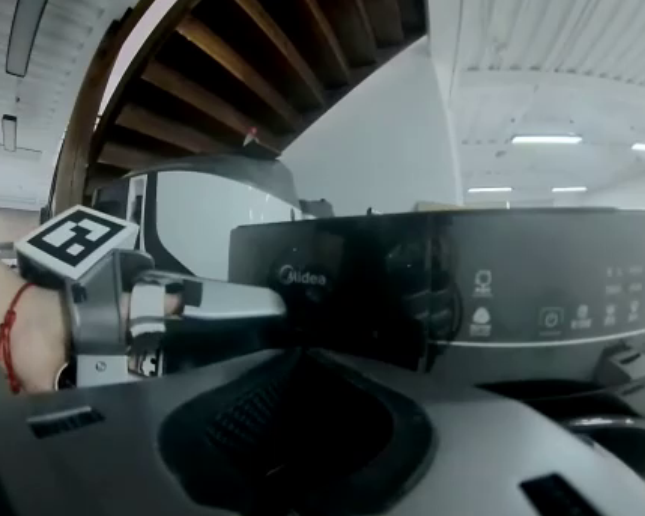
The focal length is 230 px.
The brand logo @ (311,279) from the spot at (436,89), distance? Roughly is fine. Don't use digits.

One hundred ninety-six centimetres

The brand logo @ (311,279) vs the spot at (444,45): is the first one nearer the camera?

Yep

How much farther into the scene does the spot at (427,91) lie than the spot at (184,100)? Roughly is fine. Don't use digits.

Forty-six centimetres

depth of the spot at (436,89)
Roughly is fine. Don't use digits.

One hundred thirty-six centimetres

Work out which of the spot at (283,109) and the spot at (469,364) is closer to the camera.

The spot at (469,364)

